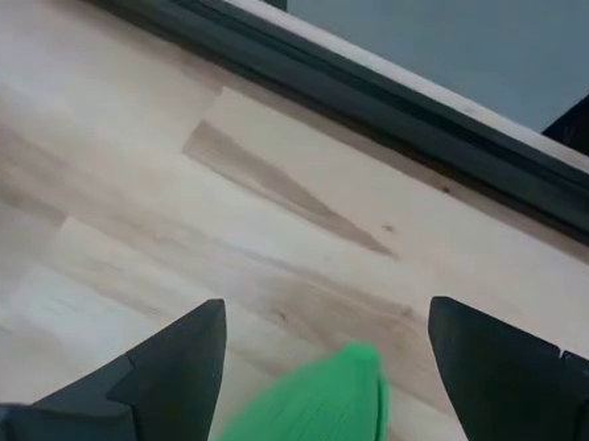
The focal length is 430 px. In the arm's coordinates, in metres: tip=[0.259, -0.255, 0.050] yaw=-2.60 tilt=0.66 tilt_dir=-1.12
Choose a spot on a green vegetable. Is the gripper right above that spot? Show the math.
Green vegetable: pixel (307, 412)
Where the gripper would land: (303, 335)
Gap right in the image ≈ -0.002 m
Gap up in the image ≈ -0.025 m
Image right, in the arm's axes = (cos(yaw), sin(yaw)) = (cos(-2.60), sin(-2.60)) = (-0.857, -0.516)
Image up, in the arm's axes = (-sin(yaw), cos(yaw)) = (0.516, -0.857)
Move = gap right × image right + gap up × image up = -0.002 × (-0.857, -0.516) + (-0.025) × (0.516, -0.857) = (-0.011, 0.022) m
Target = tip + move = (0.259, -0.255) + (-0.011, 0.022) = (0.248, -0.233) m
Length of the move = √((-0.011)² + 0.022²) = 0.025 m
Lined up (within 0.02 m)? 0.025 ≥ 0.02, so no
